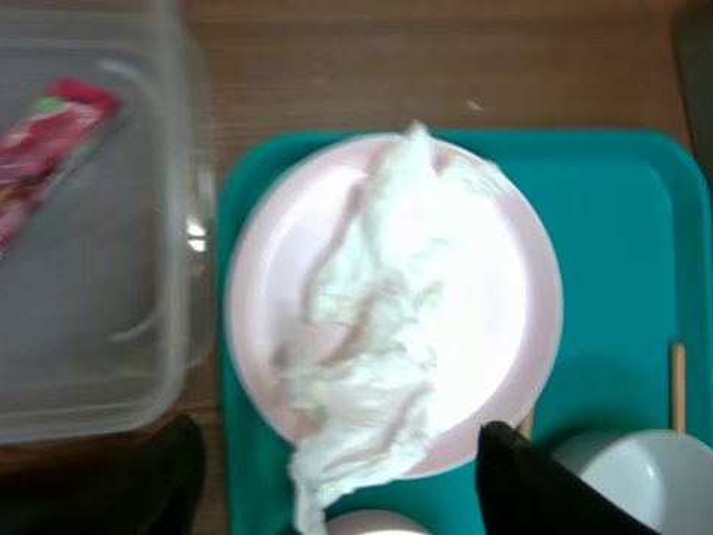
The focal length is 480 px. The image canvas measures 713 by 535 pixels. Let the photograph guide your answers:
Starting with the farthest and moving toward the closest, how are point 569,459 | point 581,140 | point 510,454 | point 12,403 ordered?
point 581,140 → point 569,459 → point 12,403 → point 510,454

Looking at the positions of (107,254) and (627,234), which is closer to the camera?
(107,254)

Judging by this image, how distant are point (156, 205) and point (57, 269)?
0.061 meters

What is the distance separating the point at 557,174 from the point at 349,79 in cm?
14.1

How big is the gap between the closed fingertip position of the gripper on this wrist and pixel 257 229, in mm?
172

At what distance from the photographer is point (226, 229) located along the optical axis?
0.253 meters

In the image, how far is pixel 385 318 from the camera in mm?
278

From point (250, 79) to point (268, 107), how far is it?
0.019 metres

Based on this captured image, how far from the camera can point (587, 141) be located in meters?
0.298

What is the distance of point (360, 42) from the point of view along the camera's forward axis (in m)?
0.285

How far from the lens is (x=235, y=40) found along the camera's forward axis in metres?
0.271

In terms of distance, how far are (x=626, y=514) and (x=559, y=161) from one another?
278 mm

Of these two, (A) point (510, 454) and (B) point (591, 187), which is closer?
(A) point (510, 454)

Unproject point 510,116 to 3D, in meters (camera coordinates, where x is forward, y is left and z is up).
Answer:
(0.303, -0.096, 0.094)

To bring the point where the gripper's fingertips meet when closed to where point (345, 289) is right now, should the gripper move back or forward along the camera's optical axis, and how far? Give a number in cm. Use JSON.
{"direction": "forward", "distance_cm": 17.8}

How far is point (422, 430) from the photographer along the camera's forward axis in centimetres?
27.8

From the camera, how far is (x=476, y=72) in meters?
0.299

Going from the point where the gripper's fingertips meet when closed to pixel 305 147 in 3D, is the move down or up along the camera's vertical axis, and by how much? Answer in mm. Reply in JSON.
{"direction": "up", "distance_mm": 99}

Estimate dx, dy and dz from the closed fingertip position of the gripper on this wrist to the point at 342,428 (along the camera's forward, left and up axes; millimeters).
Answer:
(175, 4, -56)

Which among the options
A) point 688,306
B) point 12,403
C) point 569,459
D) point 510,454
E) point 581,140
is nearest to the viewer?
point 510,454

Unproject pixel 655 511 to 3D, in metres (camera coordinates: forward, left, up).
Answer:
(0.309, -0.191, -0.156)

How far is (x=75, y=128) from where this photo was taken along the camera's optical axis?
240 millimetres

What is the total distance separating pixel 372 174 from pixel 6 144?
0.612 ft

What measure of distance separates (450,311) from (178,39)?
0.218 meters

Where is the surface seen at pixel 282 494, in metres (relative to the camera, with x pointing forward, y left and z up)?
(0.271, 0.042, -0.128)

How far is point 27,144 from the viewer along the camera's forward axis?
0.768ft

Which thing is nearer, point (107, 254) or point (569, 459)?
point (107, 254)
